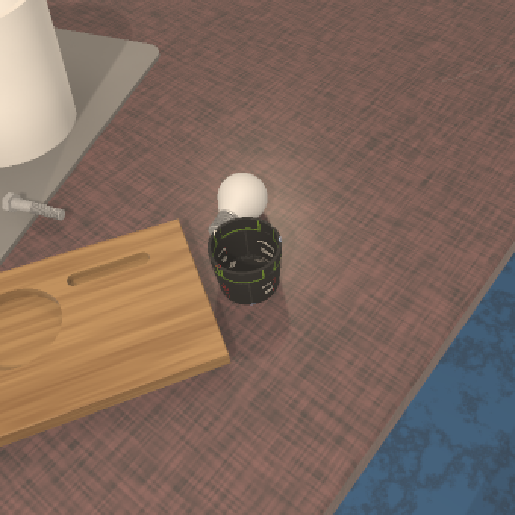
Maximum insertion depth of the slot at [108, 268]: 0.4 cm
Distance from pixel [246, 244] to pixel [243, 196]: 2.4 cm
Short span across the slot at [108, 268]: 0.8 cm
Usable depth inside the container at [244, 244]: 2.5 cm
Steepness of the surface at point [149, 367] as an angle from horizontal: 0°
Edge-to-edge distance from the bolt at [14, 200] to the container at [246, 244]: 9.0 cm
